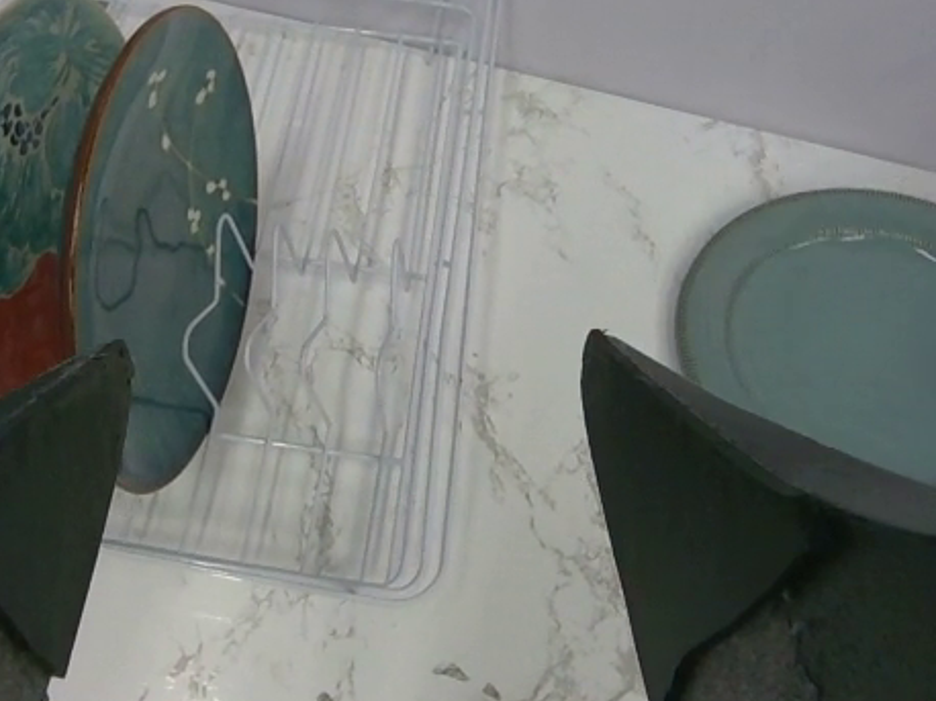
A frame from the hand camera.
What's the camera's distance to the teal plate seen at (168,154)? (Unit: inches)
13.9 inches.
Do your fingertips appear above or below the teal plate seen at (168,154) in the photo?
Below.
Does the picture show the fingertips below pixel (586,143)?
Yes.
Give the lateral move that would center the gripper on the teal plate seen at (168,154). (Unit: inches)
Left 3.3 inches.
